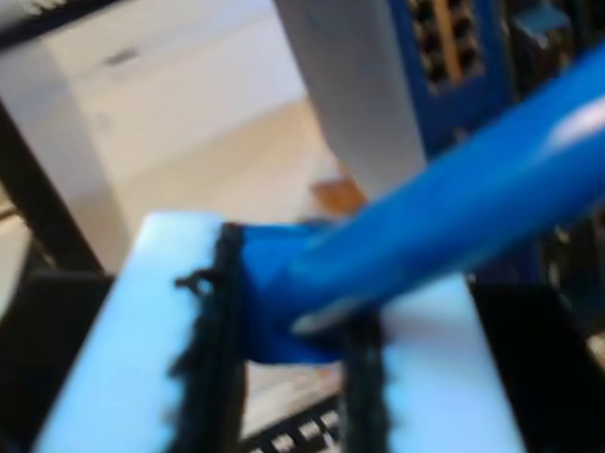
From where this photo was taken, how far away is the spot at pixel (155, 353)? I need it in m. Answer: 0.081 m
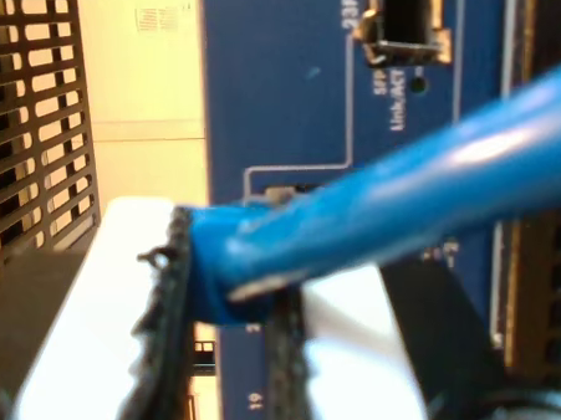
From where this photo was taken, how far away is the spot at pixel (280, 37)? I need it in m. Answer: 0.114 m
